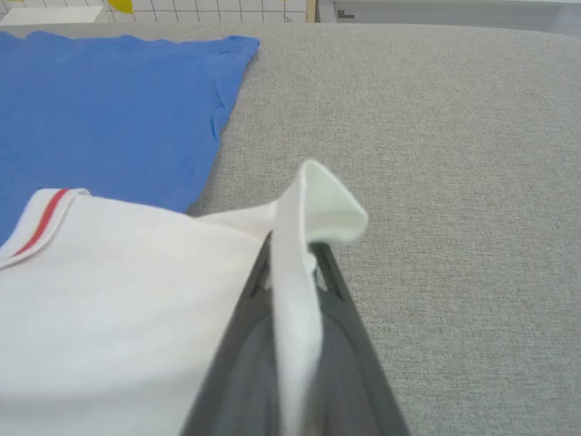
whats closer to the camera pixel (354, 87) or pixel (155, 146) pixel (155, 146)
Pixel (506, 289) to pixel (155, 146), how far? roughly 0.238 metres
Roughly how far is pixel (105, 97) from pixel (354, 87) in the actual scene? roughly 0.199 metres
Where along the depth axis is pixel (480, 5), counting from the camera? roughly 1.024 metres
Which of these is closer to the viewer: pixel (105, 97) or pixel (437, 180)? pixel (437, 180)
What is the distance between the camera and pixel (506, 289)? roughly 0.219 metres
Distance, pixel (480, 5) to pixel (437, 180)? roughly 1.030 metres
